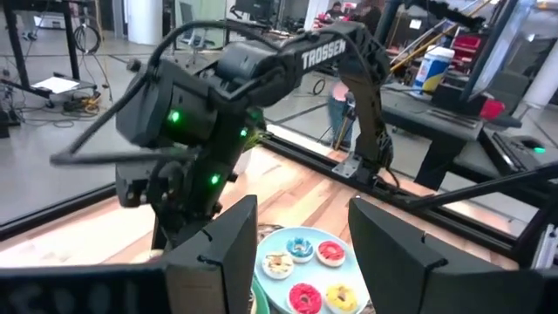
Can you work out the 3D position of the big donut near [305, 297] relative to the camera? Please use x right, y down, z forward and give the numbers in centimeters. 3.4, 19.5, 39.6
